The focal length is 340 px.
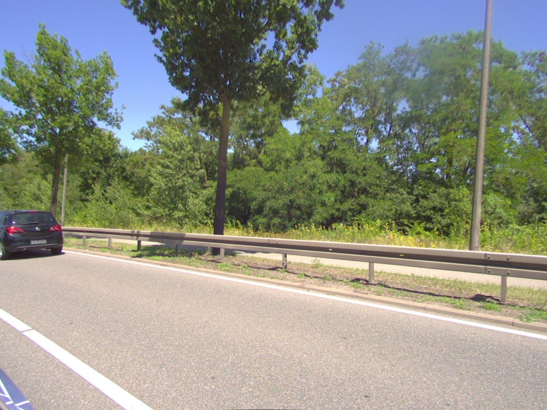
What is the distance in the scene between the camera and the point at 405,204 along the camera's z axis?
17.9 meters

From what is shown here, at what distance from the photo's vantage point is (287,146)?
20751 millimetres

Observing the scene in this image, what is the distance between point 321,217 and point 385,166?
5.28 metres

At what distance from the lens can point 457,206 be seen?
14195 millimetres

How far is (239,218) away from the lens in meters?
26.0

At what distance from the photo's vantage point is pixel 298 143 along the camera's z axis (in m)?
22.0

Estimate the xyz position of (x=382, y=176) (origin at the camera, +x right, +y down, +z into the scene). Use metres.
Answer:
(6.13, -1.56, 19.31)

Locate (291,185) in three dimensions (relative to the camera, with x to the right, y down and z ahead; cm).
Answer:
(96, -102, 1807)

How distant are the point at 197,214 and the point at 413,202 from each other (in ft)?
44.8

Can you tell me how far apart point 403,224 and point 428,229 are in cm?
122

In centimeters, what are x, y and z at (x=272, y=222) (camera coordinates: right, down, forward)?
(-3, 87, 1786)

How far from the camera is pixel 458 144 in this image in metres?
17.3

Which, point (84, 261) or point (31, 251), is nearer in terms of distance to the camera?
point (31, 251)

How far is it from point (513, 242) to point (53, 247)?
14.1m

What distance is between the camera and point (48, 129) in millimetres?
16326

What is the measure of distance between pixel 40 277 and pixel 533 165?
20672mm

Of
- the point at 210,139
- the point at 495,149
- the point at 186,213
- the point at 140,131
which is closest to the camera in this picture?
the point at 495,149

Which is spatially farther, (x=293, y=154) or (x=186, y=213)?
(x=186, y=213)

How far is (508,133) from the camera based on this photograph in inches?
634

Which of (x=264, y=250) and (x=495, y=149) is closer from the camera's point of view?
(x=264, y=250)

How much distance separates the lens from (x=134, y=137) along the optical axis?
2812 cm

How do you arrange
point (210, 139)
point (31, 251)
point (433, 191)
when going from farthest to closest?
point (210, 139) > point (433, 191) > point (31, 251)

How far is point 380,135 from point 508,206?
7413 mm
